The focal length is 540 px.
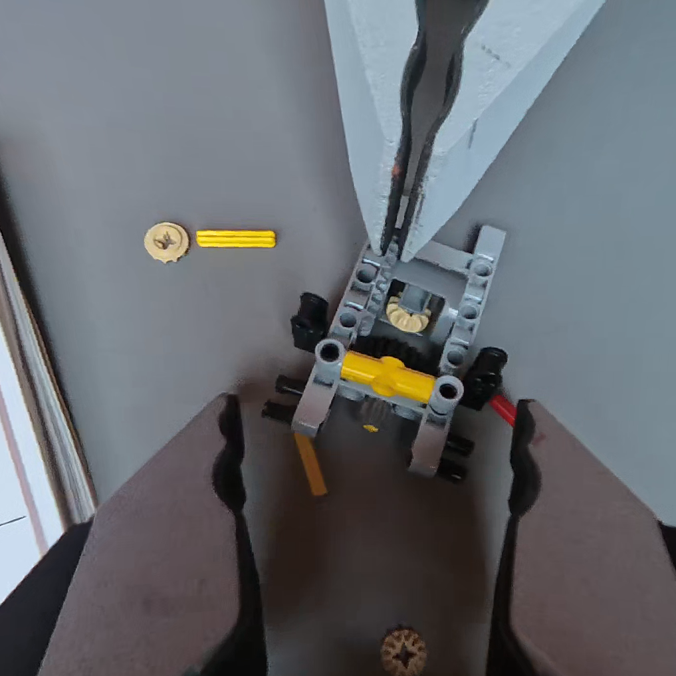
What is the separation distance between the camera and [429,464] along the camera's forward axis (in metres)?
0.135

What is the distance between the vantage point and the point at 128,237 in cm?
18.0

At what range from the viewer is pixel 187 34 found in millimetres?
212

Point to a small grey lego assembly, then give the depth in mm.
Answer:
[397, 356], 148 mm

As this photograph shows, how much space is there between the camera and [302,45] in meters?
0.212

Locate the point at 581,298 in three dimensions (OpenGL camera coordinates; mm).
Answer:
(80, 10, -175)

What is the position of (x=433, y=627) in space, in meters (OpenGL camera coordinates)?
(0.026, -0.080, -0.132)

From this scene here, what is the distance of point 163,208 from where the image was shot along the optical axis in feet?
0.605

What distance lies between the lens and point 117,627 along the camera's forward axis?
0.068m

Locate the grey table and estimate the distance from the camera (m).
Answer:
[128,52], 0.208 m

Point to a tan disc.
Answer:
[165, 242]

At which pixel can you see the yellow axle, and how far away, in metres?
(236,238), 0.177 metres

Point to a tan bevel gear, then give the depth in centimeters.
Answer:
[403, 651], 12.7 centimeters

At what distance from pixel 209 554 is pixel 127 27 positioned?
0.634 ft

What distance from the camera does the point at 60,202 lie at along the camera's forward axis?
0.603ft

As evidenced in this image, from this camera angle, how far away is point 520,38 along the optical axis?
0.122 meters
